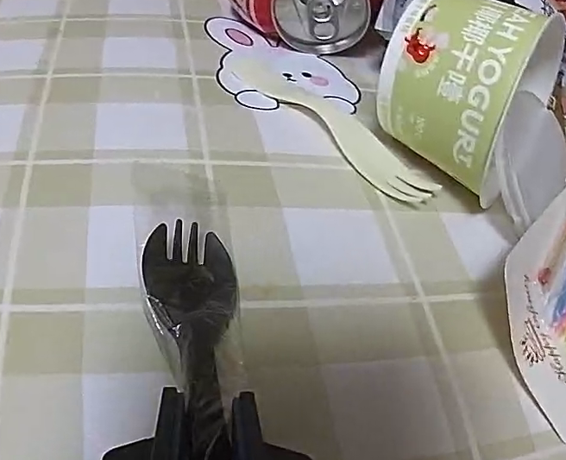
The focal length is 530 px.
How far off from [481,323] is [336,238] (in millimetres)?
59

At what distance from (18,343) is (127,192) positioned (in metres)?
0.068

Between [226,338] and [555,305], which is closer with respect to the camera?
[226,338]

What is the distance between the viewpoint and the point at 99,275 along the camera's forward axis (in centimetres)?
15.1

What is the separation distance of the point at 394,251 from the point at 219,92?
106 mm

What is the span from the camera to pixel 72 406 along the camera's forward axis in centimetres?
12.2

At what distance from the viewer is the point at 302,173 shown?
8.03 inches

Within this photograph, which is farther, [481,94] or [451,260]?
[451,260]

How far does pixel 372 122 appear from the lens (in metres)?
0.242

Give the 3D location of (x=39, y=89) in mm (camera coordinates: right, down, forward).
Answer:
(-104, -63, 209)

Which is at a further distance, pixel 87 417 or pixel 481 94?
pixel 481 94

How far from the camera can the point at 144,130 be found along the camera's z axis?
202 millimetres

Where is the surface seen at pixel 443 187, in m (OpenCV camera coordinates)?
(0.069, -0.019, 0.221)

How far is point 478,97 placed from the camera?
172mm

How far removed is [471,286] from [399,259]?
2.9 centimetres

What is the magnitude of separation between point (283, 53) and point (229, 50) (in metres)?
0.030

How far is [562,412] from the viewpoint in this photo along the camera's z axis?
15.5cm

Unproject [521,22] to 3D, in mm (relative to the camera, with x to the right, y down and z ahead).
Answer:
(89, -75, 170)

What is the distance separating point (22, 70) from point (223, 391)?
0.584 ft

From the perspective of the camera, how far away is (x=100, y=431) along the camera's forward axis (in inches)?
4.70

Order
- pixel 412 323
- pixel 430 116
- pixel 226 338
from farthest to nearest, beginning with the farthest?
pixel 430 116 > pixel 412 323 > pixel 226 338

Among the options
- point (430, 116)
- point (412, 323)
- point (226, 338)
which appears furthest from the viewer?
point (430, 116)

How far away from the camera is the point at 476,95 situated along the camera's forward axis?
173 millimetres
